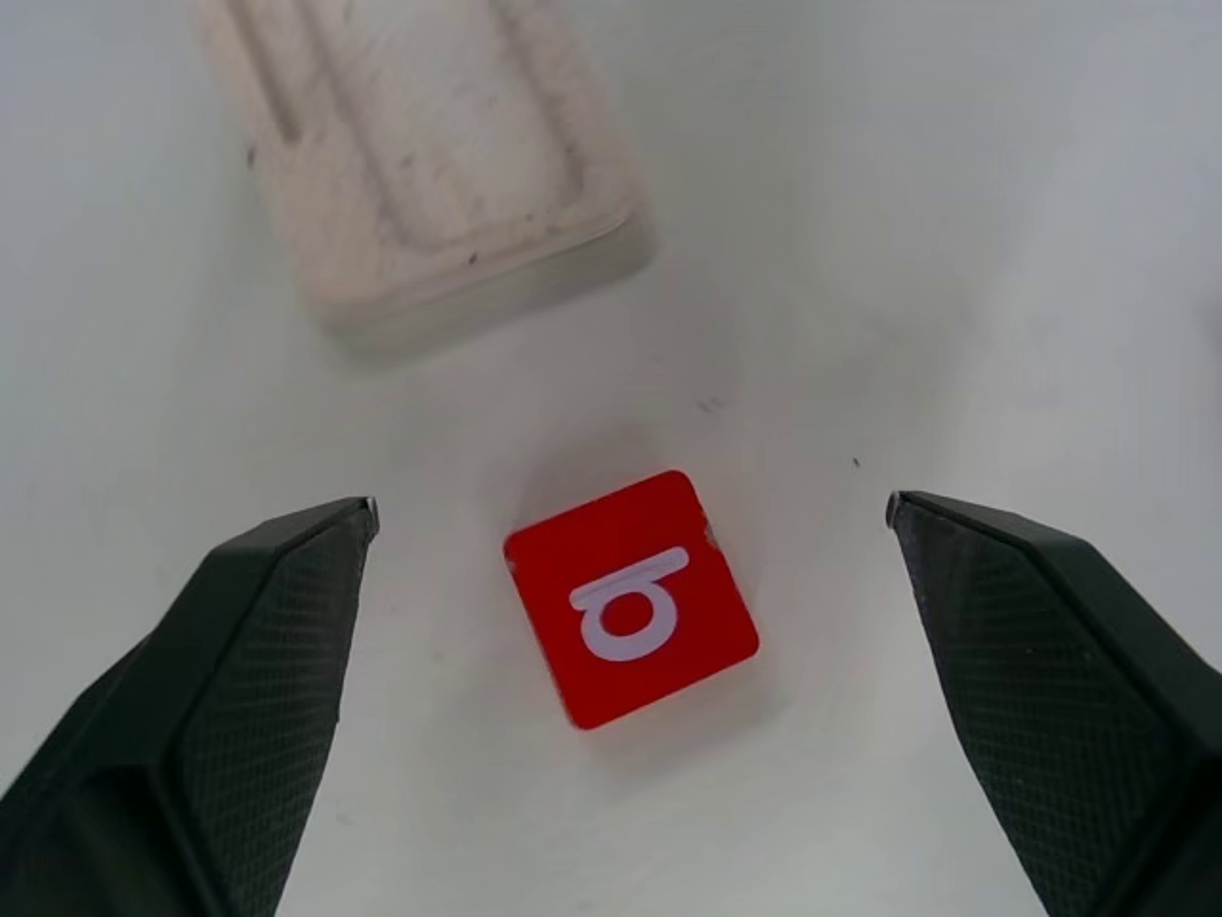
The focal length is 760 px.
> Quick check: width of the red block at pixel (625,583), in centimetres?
3 centimetres
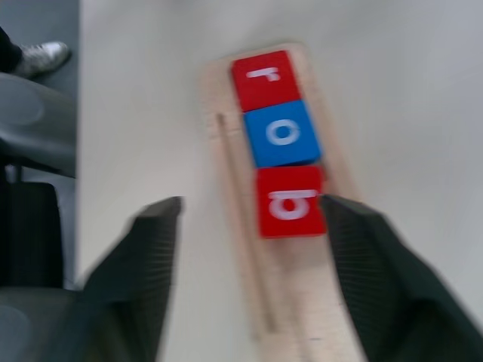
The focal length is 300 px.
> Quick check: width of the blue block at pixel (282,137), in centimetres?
3 centimetres
